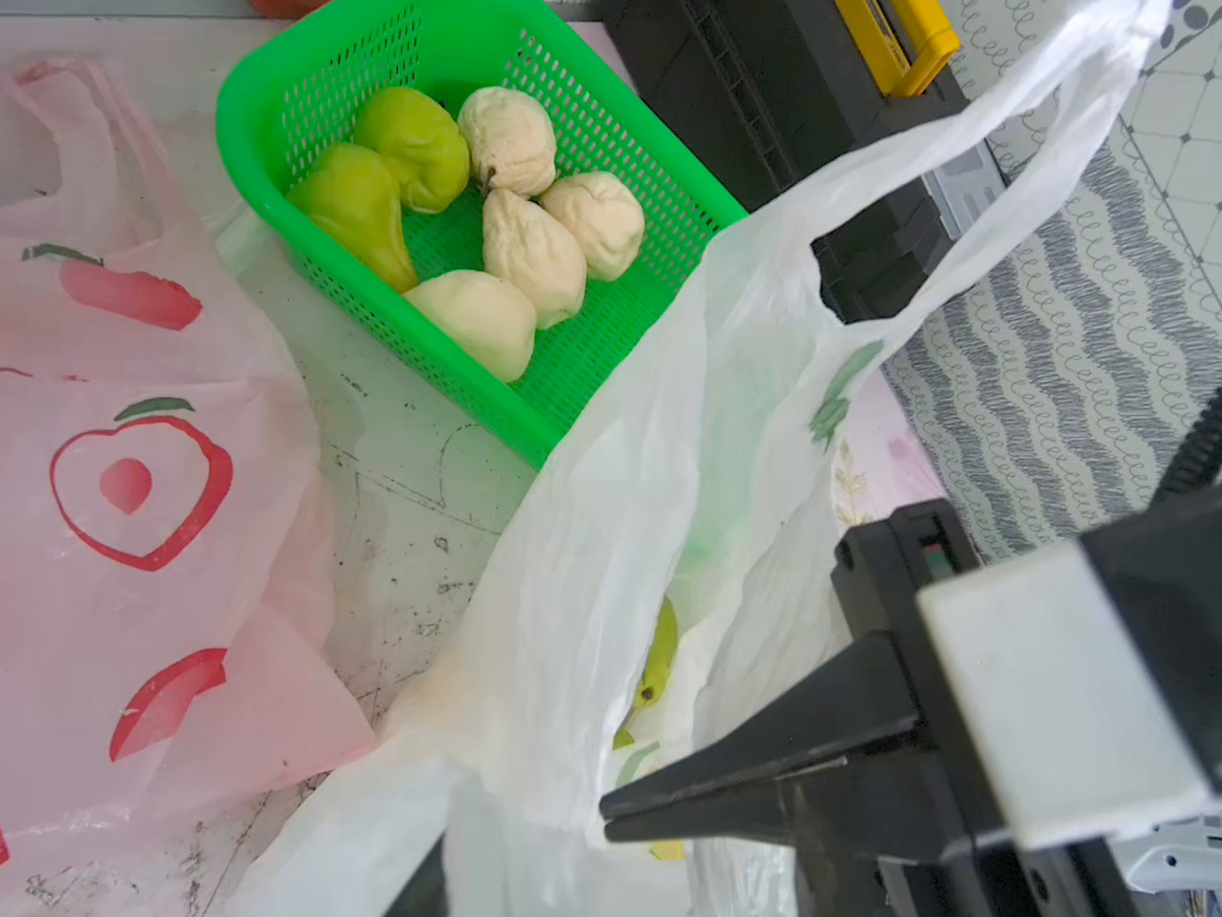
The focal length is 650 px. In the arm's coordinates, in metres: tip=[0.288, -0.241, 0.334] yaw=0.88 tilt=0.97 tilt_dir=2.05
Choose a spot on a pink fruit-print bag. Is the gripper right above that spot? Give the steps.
Pink fruit-print bag: pixel (26, 589)
Where the gripper would land: (367, 805)
Gap right in the picture ~ -0.132 m
Gap up in the picture ~ 0.071 m
Picture right, in the arm's axes = (cos(yaw), sin(yaw)) = (cos(0.88), sin(0.88)) = (0.637, 0.771)
Picture up, in the arm's axes = (-sin(yaw), cos(yaw)) = (-0.771, 0.637)
Move = gap right * picture right + gap up * picture up = -0.132 * (0.637, 0.771) + 0.071 * (-0.771, 0.637) = (-0.139, -0.057) m
New position = tip + move = (0.288, -0.241) + (-0.139, -0.057) = (0.149, -0.298) m
Distance to move = sqrt((-0.139)**2 + (-0.057)**2) = 0.150 m
Lined up (within 0.02 m)? 0.150 >= 0.02, so no
